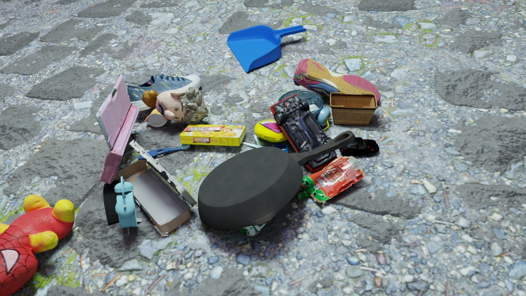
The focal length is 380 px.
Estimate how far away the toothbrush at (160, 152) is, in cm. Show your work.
Opposite edges: (138, 156), (190, 146)
True size across the view ≈ 13.2 cm
Size in the image = sqrt((190 - 138)^2 + (156 - 146)^2) = 53 px
Distance = focal length * true size / size in the image = 380 * 13.2 / 53 = 94.6 cm
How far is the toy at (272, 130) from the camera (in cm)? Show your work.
Opposite edges: (254, 131), (283, 131)
True size across the view ≈ 7.1 cm
Size in the image = 283 - 254 = 29 px
Distance = focal length * true size / size in the image = 380 * 7.1 / 29 = 93.0 cm
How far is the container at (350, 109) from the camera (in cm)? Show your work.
Opposite edges: (330, 105), (377, 106)
True size across the view ≈ 12.0 cm
Size in the image = sqrt((377 - 330)^2 + (106 - 105)^2) = 47 px
Distance = focal length * true size / size in the image = 380 * 12.0 / 47 = 97.0 cm
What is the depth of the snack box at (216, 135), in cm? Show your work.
Opposite edges: (180, 134), (245, 136)
True size across the view ≈ 16.3 cm
Size in the image = sqrt((245 - 180)^2 + (136 - 134)^2) = 65 px
Distance = focal length * true size / size in the image = 380 * 16.3 / 65 = 95.3 cm
